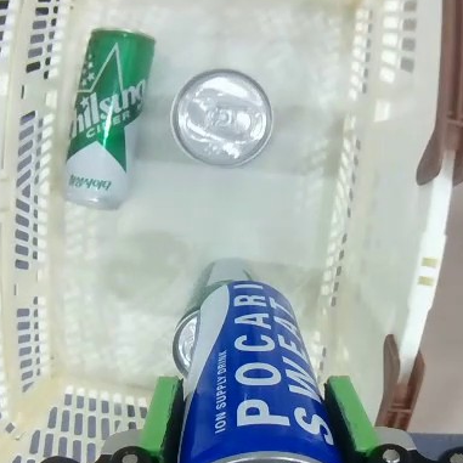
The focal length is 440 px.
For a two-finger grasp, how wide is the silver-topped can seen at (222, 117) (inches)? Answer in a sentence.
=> To grasp the silver-topped can seen at (222, 117), the gripper must open about 2.0in.
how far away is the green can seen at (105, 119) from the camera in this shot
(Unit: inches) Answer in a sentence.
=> The distance between the camera and the green can seen at (105, 119) comes out to 11.4in.
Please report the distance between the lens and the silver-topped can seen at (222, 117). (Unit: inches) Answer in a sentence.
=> The z-distance from the camera to the silver-topped can seen at (222, 117) is 8.4in.
